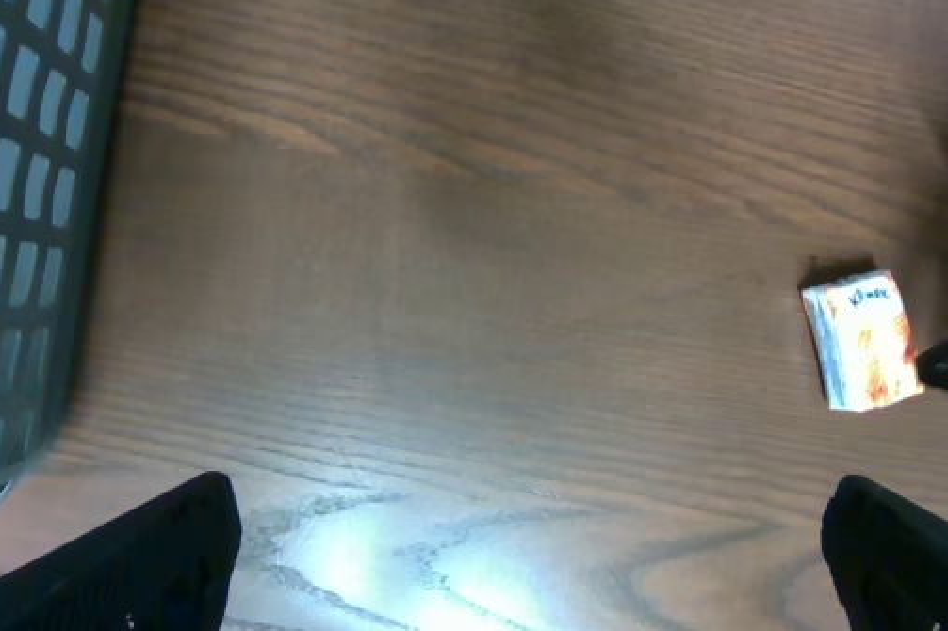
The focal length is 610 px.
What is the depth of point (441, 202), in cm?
34.8
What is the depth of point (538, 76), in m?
0.36
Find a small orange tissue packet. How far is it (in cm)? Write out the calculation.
Pixel: (854, 307)
Edge pixels: (848, 279), (879, 406)
Size in the image = sqrt((879 - 848)**2 + (406 - 279)**2) = 131 px
True size ~ 7.4 cm
Distance = focal length * true size / size in the image = 610 * 7.4 / 131 = 34.5 cm
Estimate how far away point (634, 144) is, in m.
0.37
